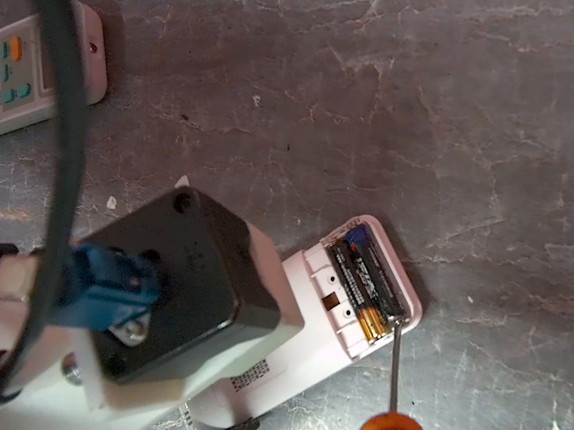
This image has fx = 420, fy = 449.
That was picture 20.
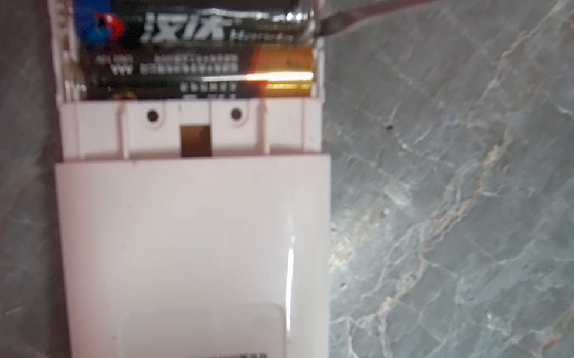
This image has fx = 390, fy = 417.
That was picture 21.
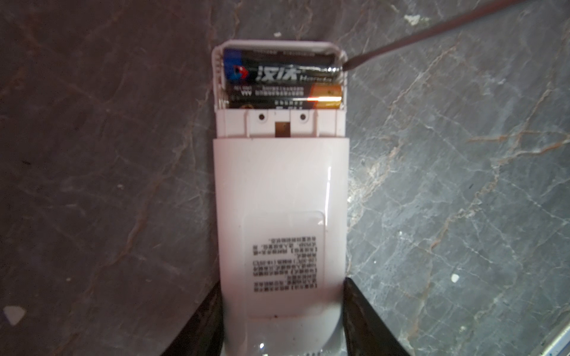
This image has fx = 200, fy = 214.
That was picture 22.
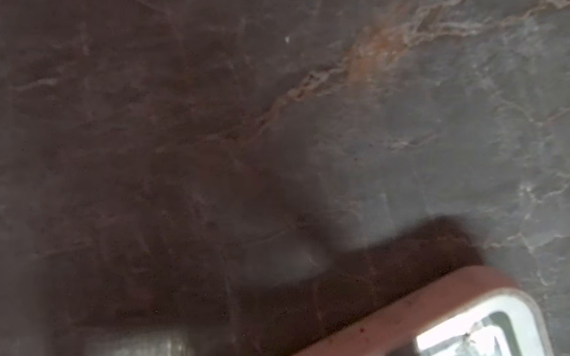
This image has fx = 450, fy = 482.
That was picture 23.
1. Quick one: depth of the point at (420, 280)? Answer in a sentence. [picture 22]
The camera is separated from the point at (420, 280) by 4.3 inches.
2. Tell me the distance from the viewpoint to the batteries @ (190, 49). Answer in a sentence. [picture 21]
The photo places the batteries @ (190, 49) at a depth of 3.0 inches.
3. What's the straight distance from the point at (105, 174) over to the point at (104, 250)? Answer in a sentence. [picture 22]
The distance separating the point at (105, 174) and the point at (104, 250) is roughly 1.3 inches.
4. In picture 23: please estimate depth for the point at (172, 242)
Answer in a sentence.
The distance between the lens and the point at (172, 242) is 4.1 inches.
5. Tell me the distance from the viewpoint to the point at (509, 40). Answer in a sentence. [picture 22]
Seen from the camera, the point at (509, 40) lies at a depth of 3.8 inches.
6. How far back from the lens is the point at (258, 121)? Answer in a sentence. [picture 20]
The estimated depth of the point at (258, 121) from the camera is 9.4 inches.
